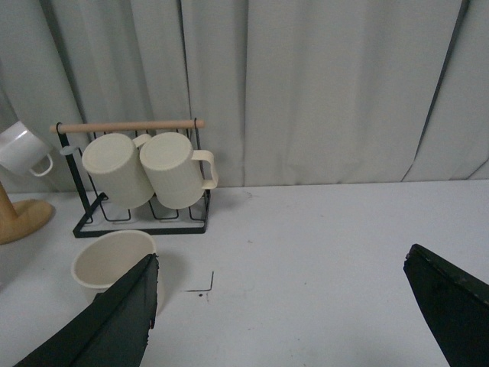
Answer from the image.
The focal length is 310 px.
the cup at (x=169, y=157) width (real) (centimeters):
10
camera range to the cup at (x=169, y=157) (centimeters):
42
